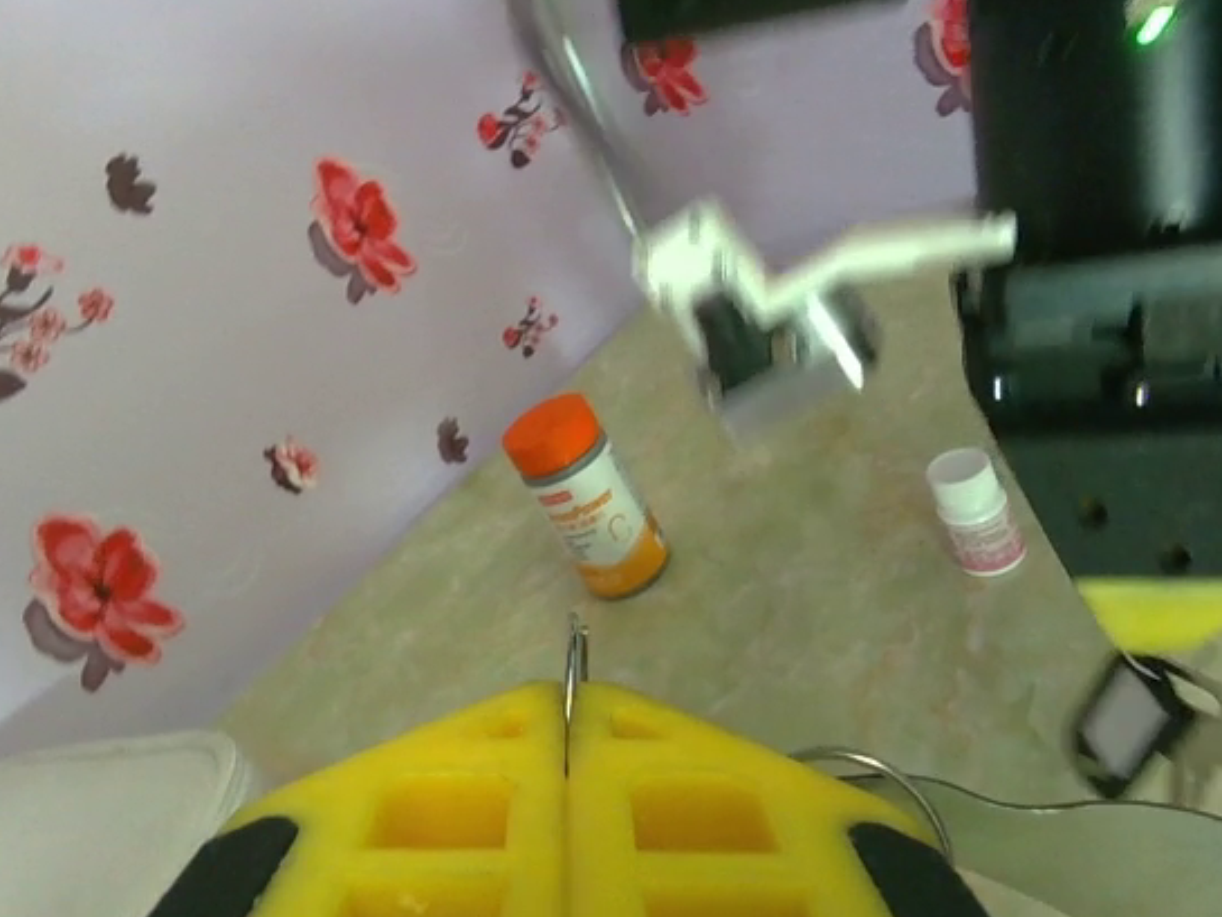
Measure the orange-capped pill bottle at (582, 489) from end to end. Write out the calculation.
Physical span ≈ 11.6 cm
Endpoints: (536, 407), (639, 590)
Apparent span = √((639 - 536)² + (590 - 407)²) = 210 px
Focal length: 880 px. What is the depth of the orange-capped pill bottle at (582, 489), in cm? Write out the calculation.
Depth = focal length × physical span / apparent span = 880 × 11.6 / 210 = 48.6 cm
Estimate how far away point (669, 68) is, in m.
0.82
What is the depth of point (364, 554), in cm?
71.1
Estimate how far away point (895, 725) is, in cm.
33.6
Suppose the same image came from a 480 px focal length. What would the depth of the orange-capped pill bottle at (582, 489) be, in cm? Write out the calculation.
Depth = focal length × physical span / apparent span = 480 × 11.6 / 210 = 26.5 cm
